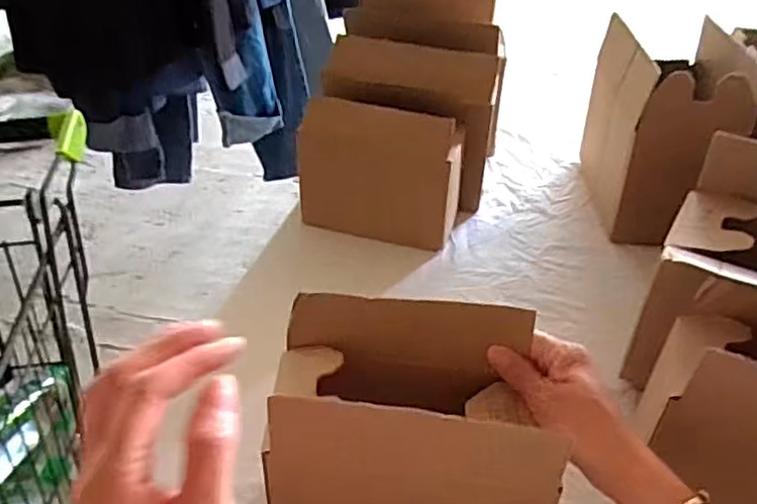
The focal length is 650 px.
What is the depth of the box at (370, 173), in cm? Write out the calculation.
Edge pixels: (298, 159), (460, 188)
Actual size ≈ 21.0 cm
Size in the image = sqrt((460 - 298)^2 + (188 - 159)^2) = 165 px
Depth = focal length * actual size / size in the image = 650 * 21.0 / 165 = 82.7 cm
